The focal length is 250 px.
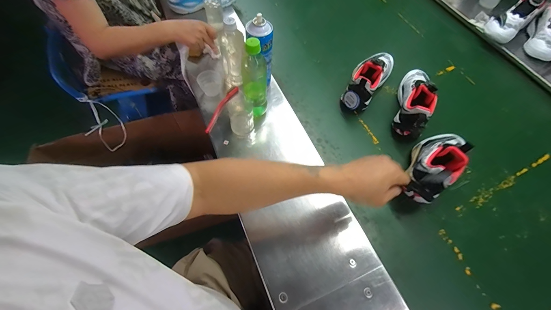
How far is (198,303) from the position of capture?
1.124 feet

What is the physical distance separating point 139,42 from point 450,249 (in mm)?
944

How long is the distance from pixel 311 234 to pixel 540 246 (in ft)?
1.704

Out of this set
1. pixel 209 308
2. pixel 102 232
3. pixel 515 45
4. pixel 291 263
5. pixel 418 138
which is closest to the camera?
pixel 102 232

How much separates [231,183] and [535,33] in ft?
3.725

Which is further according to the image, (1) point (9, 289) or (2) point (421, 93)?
(2) point (421, 93)

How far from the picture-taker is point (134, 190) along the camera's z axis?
281 mm

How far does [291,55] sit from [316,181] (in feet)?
1.913

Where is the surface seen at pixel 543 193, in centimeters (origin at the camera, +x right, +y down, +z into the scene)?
(68.0, 9.8, 62.6)

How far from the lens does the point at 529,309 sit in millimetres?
494

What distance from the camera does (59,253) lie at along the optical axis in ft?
0.658

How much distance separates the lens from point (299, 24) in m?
0.904

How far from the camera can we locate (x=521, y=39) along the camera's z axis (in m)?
0.886

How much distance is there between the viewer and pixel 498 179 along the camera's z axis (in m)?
0.638

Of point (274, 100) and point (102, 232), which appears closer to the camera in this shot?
point (102, 232)

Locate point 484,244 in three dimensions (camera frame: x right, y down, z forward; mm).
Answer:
(471, 201, 556)

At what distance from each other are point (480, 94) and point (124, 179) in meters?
0.995

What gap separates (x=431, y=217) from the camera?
1.918 ft

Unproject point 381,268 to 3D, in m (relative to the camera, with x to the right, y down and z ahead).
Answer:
(0.214, 0.228, 0.499)

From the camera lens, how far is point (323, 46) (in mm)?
853

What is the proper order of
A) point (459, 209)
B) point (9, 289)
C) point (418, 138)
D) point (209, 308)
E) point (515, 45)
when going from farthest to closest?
point (515, 45) > point (418, 138) > point (459, 209) > point (209, 308) > point (9, 289)

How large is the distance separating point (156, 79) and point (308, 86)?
1.862 feet

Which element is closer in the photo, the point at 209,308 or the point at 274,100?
the point at 209,308
